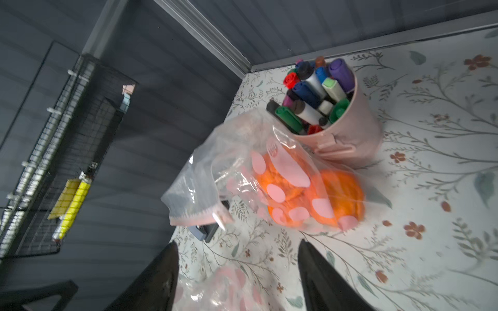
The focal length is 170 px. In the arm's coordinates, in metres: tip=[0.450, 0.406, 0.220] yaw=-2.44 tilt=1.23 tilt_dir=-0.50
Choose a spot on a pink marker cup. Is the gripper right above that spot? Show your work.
Pink marker cup: at (339, 140)
Going straight down, the gripper lands at: (362, 269)
Gap right in the picture: about 0.044 m (measured parallel to the ground, though from here the point appears left of the landing spot)
Gap up in the picture: about 0.107 m
Picture right, in the arm's axes = (cos(yaw), sin(yaw)) = (cos(-2.44), sin(-2.44)) = (-0.764, -0.645)
Picture up, in the arm's axes = (-sin(yaw), cos(yaw)) = (0.645, -0.764)
Move = gap right * picture right + gap up * picture up = 0.044 * (-0.764, -0.645) + 0.107 * (0.645, -0.764) = (0.035, -0.110) m
New position = tip + move = (0.450, 0.406) + (0.035, -0.110) = (0.485, 0.296) m
Distance to move = sqrt(0.035^2 + (-0.110)^2) = 0.115 m
Lined up (within 0.02 m)? 0.115 >= 0.02, so no
